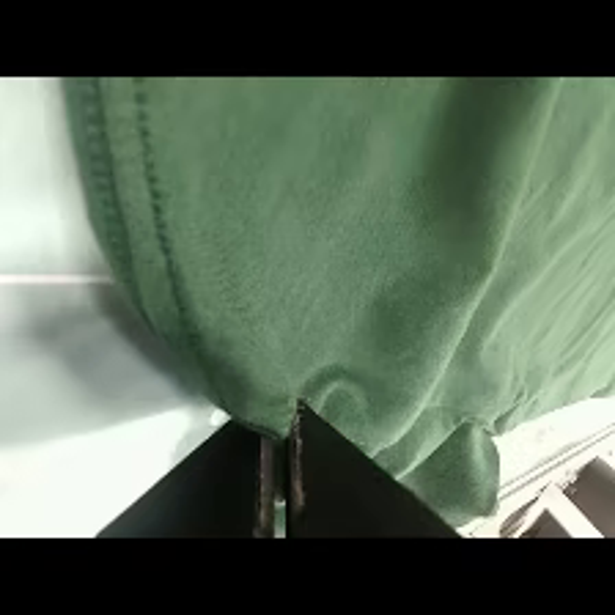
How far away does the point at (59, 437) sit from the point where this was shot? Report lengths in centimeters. That's 12.8 centimeters.
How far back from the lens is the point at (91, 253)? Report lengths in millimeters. Roughly 107 millimeters.
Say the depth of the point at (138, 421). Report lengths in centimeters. Its depth is about 13.9 centimeters.
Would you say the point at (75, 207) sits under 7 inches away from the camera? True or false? true
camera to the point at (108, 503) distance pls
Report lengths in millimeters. Roughly 151 millimeters.
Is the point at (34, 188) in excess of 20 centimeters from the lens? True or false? false
